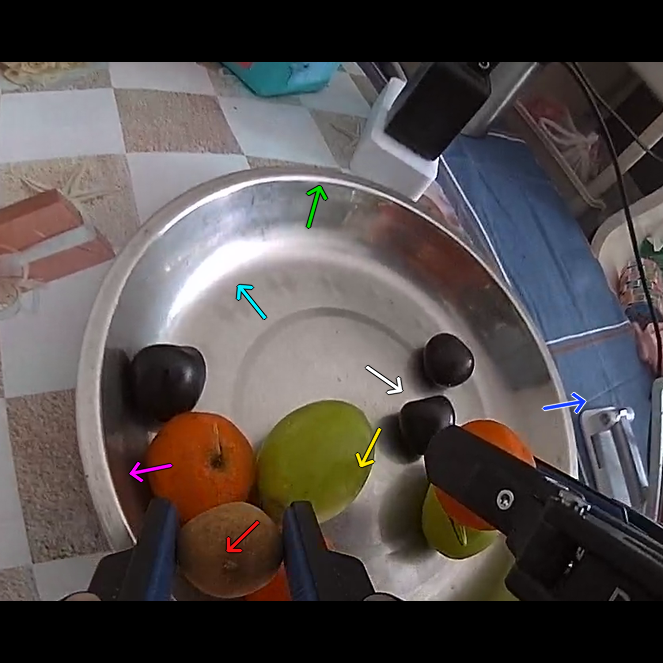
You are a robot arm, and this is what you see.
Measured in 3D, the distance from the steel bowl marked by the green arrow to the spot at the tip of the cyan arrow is 2.5 inches.
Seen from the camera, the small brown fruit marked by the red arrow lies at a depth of 4.1 inches.
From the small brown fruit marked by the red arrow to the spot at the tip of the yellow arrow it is 2.8 inches.
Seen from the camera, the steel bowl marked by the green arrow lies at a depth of 9.0 inches.
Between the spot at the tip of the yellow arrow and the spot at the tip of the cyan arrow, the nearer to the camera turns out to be the spot at the tip of the yellow arrow.
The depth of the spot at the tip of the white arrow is 9.2 inches.
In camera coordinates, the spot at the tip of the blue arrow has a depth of 12.3 inches.
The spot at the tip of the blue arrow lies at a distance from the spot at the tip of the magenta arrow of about 11.8 inches.
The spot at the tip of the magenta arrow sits 5.6 inches from the camera.
